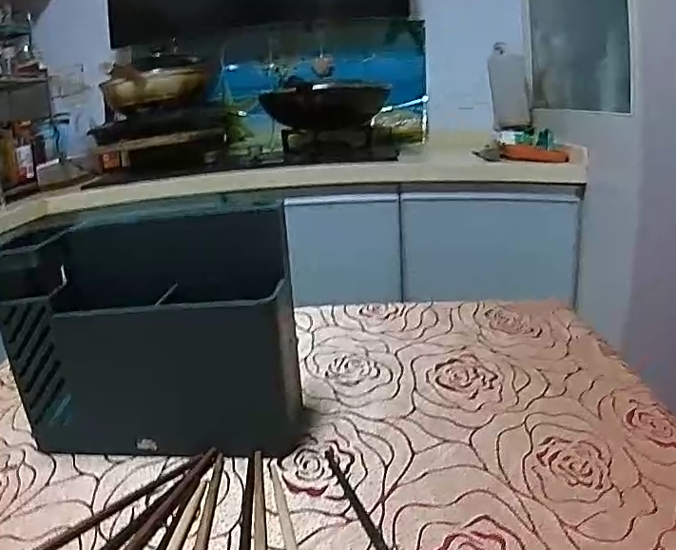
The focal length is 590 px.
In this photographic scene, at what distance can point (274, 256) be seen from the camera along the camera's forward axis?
15.26 inches

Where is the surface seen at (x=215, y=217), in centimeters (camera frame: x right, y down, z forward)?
(-8.0, -4.0, 38.3)

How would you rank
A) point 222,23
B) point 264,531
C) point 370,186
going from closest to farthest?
point 264,531 < point 370,186 < point 222,23

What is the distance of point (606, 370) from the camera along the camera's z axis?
1.585ft

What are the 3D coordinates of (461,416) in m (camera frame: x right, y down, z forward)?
(0.094, 0.104, 0.426)

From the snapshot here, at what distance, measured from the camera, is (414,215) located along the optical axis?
1206 mm

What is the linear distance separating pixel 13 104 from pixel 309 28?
899 millimetres

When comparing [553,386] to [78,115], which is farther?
[78,115]

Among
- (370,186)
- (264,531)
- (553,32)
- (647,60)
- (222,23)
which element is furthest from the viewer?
(222,23)

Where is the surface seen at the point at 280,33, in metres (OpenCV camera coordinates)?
(-0.163, -0.728, 1.641)

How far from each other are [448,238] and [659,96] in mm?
535

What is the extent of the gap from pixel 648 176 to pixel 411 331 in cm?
57.3

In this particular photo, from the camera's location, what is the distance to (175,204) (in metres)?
1.24

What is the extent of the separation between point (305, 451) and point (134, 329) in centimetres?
14.4

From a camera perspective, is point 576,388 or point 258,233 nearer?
point 258,233

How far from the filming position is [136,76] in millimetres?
1322

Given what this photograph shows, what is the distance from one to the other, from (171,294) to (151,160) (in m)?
1.12

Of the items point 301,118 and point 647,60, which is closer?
point 647,60

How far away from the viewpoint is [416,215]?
120.5 cm

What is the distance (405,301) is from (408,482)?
3.009 feet

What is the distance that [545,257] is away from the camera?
1207 millimetres

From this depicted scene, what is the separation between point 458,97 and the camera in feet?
5.45

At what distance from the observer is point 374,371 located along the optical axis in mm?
507
